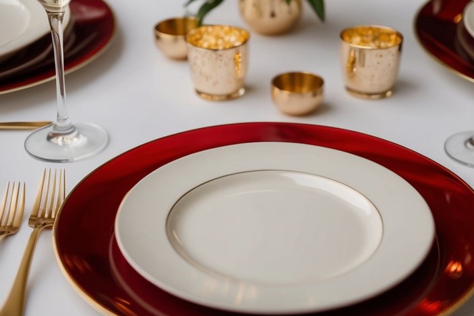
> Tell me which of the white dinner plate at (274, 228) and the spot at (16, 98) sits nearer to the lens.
the white dinner plate at (274, 228)
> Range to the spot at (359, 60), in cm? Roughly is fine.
127 cm
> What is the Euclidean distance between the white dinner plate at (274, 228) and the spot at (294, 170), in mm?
73 mm
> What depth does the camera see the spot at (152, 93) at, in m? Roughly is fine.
1.29 m
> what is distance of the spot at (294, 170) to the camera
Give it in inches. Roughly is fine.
43 in
